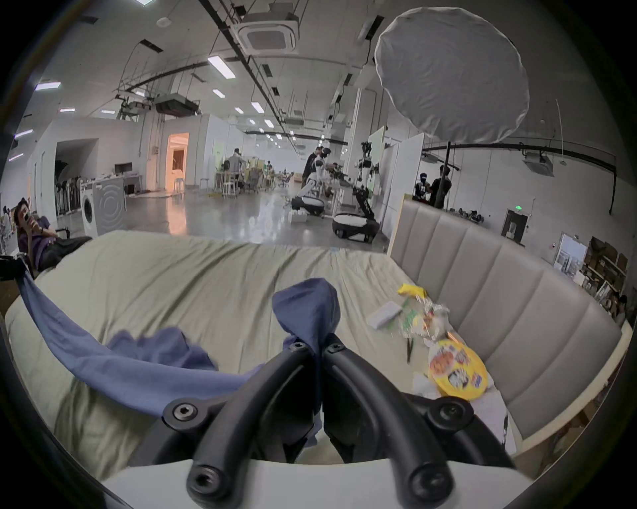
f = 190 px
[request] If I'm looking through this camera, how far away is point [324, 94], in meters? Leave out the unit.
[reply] 5.34
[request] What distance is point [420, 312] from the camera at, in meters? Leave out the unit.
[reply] 0.56
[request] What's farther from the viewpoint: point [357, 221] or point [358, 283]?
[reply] point [357, 221]
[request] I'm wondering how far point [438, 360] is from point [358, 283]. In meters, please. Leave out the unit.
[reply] 0.44
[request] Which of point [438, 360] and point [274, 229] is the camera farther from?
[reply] point [274, 229]
